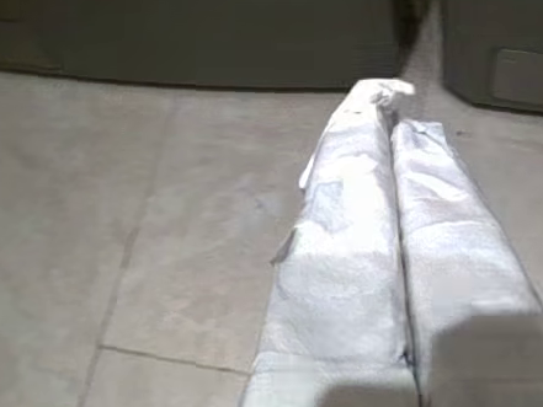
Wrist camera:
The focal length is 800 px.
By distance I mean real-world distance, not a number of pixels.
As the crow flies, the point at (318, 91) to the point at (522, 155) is 286 mm.
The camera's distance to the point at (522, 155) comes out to 1007 mm.
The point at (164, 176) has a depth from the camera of 1096 mm.
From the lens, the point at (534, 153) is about 1005 mm away.
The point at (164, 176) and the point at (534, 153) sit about 490 mm from each other.
